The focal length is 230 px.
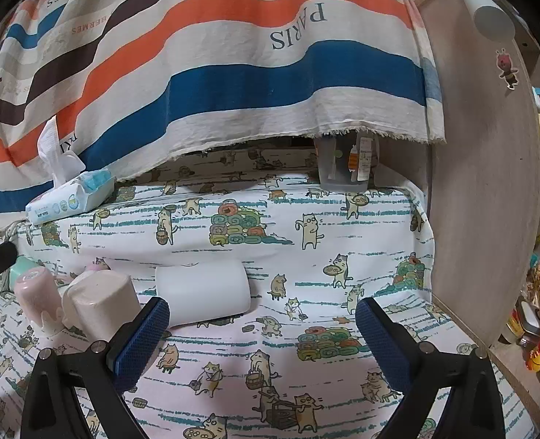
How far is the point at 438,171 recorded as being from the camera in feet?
0.897

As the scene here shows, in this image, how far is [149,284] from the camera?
1.077 feet

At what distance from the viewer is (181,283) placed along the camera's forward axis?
239 millimetres

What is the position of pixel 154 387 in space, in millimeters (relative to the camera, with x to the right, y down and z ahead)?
(-116, 168, 157)

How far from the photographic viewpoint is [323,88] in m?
0.221

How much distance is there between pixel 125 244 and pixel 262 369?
0.263 m

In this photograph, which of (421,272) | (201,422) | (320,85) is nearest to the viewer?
(201,422)

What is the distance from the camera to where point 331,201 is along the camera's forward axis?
0.300 metres

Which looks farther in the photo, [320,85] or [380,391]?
[320,85]

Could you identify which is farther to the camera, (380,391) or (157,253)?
(157,253)

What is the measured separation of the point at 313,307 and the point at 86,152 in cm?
52.6

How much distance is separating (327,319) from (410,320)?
0.408ft

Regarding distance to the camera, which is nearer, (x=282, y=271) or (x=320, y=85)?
(x=320, y=85)

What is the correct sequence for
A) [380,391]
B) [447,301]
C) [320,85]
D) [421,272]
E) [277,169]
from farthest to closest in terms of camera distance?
[277,169], [421,272], [447,301], [320,85], [380,391]

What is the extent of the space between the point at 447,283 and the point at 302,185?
0.286 metres

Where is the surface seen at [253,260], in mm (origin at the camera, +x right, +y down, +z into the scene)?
(-23, 58, 313)

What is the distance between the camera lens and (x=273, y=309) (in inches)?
12.23

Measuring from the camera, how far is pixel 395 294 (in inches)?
12.95

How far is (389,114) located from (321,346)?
280mm

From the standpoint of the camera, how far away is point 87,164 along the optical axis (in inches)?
13.44

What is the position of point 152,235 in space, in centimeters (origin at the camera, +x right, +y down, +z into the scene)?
(-16.9, 2.1, 29.0)

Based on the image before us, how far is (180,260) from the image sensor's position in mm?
297

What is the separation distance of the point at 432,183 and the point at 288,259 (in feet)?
0.867
